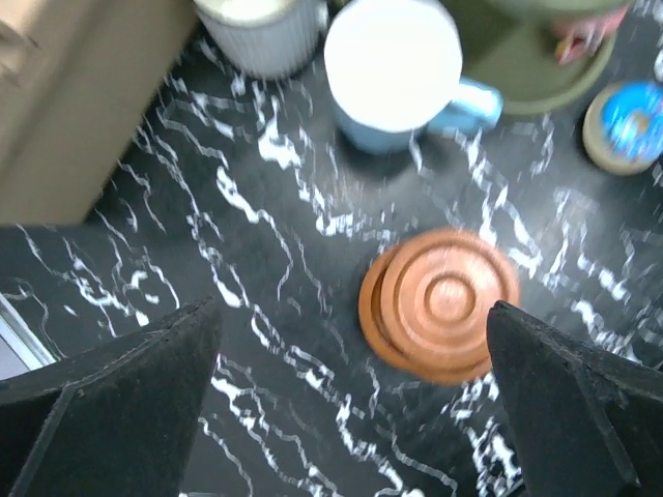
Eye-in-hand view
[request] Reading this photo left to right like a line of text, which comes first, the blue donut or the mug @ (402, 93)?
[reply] the mug
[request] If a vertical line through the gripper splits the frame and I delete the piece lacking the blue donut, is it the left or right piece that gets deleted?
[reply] left
